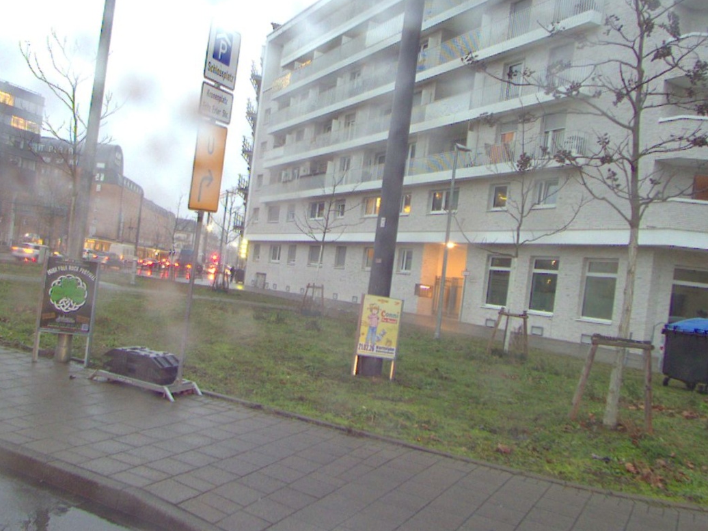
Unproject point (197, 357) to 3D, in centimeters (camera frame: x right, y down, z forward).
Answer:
(-238, 134, 996)

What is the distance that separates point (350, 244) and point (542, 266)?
15.4 meters

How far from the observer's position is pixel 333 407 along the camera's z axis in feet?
24.9

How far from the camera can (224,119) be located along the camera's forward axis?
7107 millimetres

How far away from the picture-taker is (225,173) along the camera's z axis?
7093mm

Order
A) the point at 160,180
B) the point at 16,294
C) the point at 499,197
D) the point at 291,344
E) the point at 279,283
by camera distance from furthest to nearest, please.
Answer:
the point at 279,283
the point at 499,197
the point at 16,294
the point at 291,344
the point at 160,180

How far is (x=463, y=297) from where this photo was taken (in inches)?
1338

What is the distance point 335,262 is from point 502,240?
1623 centimetres

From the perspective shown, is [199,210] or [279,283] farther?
[279,283]

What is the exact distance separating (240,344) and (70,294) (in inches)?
193

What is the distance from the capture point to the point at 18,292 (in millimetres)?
16628

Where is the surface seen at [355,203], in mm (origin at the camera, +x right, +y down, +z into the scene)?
(-12, -3733, 43333)

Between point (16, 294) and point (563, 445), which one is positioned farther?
point (16, 294)

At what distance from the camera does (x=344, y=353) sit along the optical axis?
502 inches

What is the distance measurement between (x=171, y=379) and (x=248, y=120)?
2.80 metres

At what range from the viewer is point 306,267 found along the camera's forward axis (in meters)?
49.3

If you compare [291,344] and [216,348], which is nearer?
[216,348]

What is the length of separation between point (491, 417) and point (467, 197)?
2640 cm

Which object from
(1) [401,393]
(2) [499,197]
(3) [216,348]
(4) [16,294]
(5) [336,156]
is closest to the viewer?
(1) [401,393]

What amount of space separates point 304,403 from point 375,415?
0.80m

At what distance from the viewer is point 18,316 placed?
36.7 feet

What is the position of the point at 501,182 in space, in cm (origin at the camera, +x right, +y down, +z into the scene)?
(666, -367, 3230)

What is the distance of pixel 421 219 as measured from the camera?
37.2m
